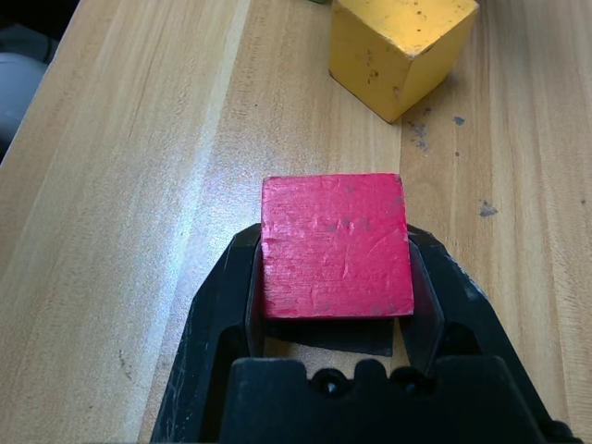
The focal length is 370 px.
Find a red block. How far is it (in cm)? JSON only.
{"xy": [334, 245], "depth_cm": 10.7}
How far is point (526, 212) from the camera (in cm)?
14.6
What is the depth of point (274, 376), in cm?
6.1
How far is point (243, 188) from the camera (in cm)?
15.3
